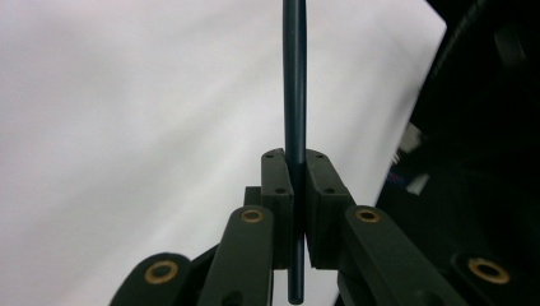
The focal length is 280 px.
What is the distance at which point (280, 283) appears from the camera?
0.157m

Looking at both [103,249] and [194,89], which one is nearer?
[103,249]

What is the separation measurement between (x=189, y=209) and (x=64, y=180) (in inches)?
2.32

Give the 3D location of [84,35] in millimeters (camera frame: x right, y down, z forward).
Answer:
(-105, -67, 157)

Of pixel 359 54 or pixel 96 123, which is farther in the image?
pixel 359 54

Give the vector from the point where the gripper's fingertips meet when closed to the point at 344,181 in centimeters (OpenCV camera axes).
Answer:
(5.0, 1.6, 10.6)

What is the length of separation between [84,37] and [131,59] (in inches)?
1.03

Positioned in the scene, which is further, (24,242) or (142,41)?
(142,41)

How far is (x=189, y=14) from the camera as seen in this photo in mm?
203

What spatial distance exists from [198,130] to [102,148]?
53 mm

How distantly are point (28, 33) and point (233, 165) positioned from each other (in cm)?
12.8

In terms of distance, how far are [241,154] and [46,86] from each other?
4.27 inches

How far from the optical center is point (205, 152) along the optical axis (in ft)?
0.549

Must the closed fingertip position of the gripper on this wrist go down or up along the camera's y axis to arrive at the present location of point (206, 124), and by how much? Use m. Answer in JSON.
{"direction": "up", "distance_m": 0.025}

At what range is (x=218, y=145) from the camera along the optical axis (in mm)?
173

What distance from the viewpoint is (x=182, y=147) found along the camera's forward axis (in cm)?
16.1

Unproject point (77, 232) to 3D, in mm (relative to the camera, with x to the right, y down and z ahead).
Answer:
(-84, 35, 120)

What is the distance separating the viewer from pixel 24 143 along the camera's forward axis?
12.3 centimetres

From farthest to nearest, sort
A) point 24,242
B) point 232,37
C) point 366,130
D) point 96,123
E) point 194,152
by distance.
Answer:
point 366,130 > point 232,37 > point 194,152 > point 96,123 > point 24,242

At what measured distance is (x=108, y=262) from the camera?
4.81 inches

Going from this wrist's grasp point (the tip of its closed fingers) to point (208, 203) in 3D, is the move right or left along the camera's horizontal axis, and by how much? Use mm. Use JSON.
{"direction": "left", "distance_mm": 45}

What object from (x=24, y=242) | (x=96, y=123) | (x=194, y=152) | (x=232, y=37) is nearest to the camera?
(x=24, y=242)

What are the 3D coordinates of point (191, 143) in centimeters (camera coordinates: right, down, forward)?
(-4.6, -0.5, 16.5)

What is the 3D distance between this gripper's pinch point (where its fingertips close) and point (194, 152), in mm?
75

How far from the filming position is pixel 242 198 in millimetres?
168

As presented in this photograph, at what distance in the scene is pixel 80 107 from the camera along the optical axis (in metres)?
0.141
